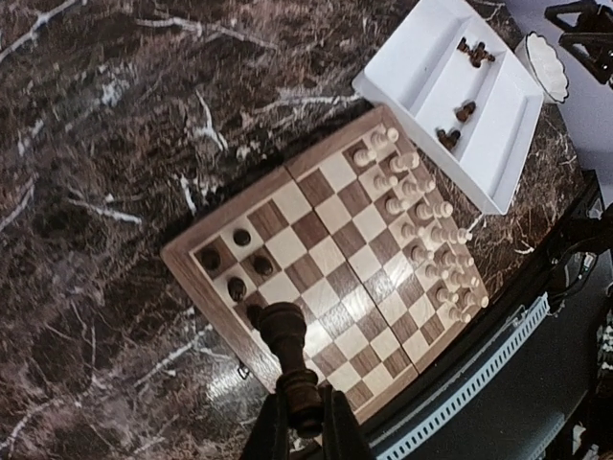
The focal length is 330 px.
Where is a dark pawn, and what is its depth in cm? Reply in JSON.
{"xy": [237, 289], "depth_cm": 29.5}
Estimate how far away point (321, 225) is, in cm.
31.9
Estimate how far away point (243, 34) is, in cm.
32.4
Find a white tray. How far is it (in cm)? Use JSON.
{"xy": [418, 74], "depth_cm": 38.3}
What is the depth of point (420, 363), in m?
0.35
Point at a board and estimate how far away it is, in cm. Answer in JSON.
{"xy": [316, 216], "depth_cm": 31.8}
